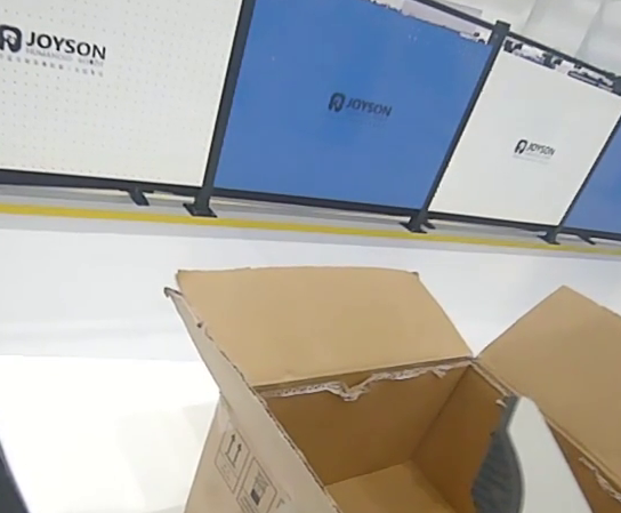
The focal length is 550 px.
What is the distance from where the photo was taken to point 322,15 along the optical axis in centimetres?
265.1

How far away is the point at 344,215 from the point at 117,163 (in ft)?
4.53

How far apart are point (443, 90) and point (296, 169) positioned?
86.8 cm

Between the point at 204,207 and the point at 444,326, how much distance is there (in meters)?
2.30

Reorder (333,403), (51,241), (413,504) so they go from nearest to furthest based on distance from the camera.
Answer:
(333,403), (413,504), (51,241)

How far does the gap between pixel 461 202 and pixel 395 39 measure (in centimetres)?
113.8

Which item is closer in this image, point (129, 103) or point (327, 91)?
point (129, 103)

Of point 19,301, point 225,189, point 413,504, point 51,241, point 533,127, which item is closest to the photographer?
point 413,504

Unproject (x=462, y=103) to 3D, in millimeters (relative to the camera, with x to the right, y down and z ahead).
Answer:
(797, -794, 3252)

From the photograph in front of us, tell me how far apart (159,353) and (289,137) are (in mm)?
1513

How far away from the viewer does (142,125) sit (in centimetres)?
245.6

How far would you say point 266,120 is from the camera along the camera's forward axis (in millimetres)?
2752

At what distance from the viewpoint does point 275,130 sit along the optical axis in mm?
2805

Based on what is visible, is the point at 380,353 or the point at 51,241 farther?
the point at 51,241

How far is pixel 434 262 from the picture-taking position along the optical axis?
3.12 m

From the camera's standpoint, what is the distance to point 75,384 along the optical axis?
1.864 ft

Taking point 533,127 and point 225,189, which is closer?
point 225,189

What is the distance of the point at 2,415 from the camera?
49.5 cm

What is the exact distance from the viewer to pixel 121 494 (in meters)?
0.46

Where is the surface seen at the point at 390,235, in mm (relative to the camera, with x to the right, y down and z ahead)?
(450, -105, 3275)

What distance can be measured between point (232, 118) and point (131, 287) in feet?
3.45

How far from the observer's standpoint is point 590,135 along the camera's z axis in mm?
3856

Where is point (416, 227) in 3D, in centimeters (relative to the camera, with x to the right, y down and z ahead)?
(63.3, -15.9, 354.0)
